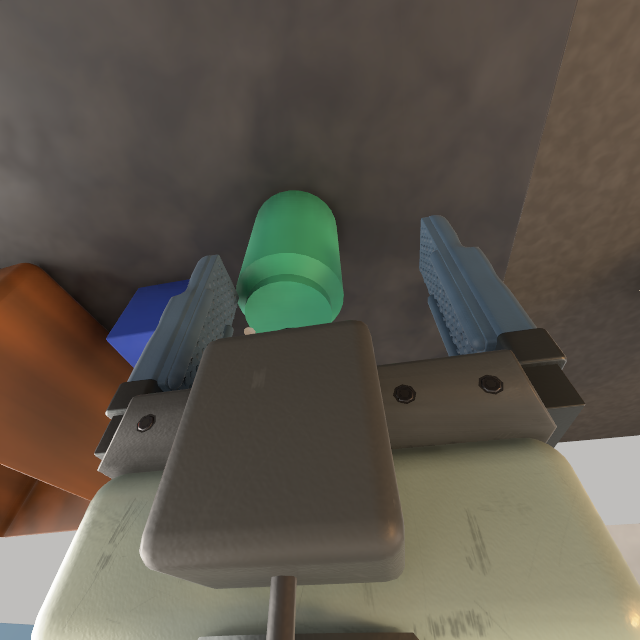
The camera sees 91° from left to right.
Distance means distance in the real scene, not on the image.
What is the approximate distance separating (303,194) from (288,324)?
0.094 meters

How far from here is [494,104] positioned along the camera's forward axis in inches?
7.09

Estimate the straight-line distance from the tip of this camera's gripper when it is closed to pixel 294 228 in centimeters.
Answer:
3.2

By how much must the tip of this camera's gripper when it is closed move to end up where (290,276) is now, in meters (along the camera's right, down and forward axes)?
(-0.015, 0.008, -0.002)

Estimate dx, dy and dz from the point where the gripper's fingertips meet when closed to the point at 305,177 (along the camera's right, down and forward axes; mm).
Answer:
(-10, -64, 51)

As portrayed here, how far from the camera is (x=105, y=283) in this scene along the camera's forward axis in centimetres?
26.4

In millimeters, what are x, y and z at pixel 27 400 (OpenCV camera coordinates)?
(-205, 57, 222)

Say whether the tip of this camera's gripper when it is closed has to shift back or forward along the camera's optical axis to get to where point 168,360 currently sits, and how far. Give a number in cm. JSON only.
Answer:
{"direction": "back", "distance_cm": 5.1}

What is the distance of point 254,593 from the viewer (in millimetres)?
48

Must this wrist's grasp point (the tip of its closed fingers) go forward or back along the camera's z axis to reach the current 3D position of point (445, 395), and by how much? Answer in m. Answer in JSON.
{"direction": "back", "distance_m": 0.089}

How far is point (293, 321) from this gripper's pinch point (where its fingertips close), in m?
0.036

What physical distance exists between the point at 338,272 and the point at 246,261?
0.165 ft

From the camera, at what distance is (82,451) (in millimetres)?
252

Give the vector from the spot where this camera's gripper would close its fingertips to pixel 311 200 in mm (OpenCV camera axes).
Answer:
(-6, -49, 51)

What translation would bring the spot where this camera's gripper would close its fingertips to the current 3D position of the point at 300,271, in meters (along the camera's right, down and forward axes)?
(-0.010, 0.005, 0.001)

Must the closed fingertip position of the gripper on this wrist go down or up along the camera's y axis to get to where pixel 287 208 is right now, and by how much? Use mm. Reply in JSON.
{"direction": "up", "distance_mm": 39}

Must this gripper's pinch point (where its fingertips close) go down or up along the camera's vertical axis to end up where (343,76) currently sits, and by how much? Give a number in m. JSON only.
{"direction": "up", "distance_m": 0.103}

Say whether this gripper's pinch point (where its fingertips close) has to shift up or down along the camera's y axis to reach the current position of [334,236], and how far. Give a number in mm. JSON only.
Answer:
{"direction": "up", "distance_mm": 24}

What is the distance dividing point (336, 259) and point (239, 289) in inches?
2.24

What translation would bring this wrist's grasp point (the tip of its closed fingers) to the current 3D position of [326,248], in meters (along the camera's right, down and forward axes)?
(0.003, -0.011, 0.019)
